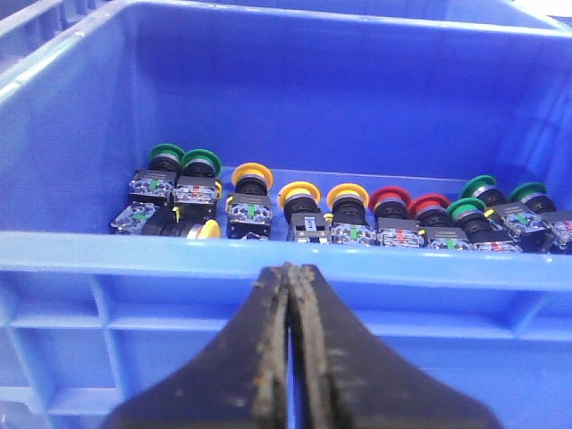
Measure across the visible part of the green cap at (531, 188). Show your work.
Physical span ≈ 3.3 cm
Edge pixels: (509, 196), (544, 185)
Span in the image = √((544 - 509)² + (196 - 185)²) = 37 px
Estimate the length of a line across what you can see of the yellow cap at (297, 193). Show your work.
Physical span ≈ 3.7 cm
Edge pixels: (278, 196), (319, 190)
Span in the image = √((319 - 278)² + (196 - 190)²) = 41 px
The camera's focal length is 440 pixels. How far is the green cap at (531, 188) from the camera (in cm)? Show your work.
Distance = focal length × physical span / span in the image = 440 × 3.3 / 37 = 39.2 cm
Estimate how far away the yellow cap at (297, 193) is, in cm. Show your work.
Distance = focal length × physical span / span in the image = 440 × 3.7 / 41 = 39.7 cm
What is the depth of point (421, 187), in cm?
46.9
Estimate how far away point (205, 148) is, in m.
0.453
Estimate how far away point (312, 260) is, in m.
0.130
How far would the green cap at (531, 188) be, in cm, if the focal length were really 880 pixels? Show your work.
Distance = focal length × physical span / span in the image = 880 × 3.3 / 37 = 78.5 cm
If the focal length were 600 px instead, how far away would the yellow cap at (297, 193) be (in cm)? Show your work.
Distance = focal length × physical span / span in the image = 600 × 3.7 / 41 = 54.1 cm
